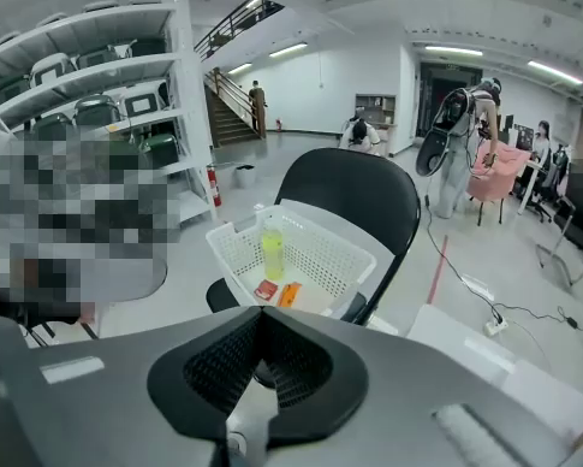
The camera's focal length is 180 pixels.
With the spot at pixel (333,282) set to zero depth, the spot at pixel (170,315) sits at 0.36 m.
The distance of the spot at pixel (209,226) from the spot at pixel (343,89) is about 4.15 m.
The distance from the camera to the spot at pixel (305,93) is 3.96 m.
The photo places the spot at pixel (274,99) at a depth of 4.58 m.
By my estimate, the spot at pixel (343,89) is 3.38 m from the camera.
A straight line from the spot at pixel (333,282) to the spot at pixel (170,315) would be 0.94 m long.
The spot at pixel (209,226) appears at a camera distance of 1.56 m.
